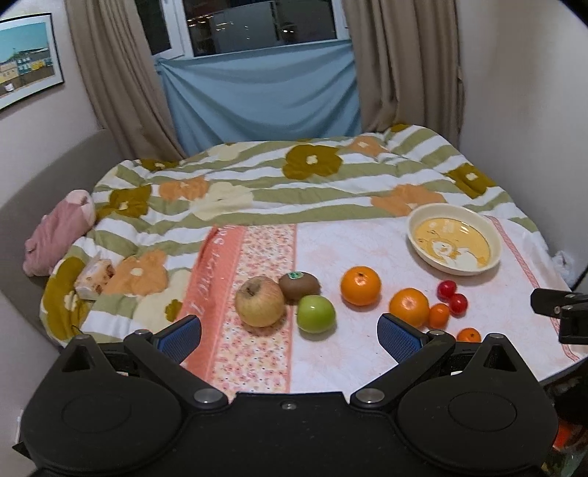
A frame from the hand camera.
Which one is less deep in the scene, the flowered quilt near [158, 209] or the kiwi near [297, 285]?

the kiwi

The green apple near [315, 317] less wide than 10 cm? (yes/no)

yes

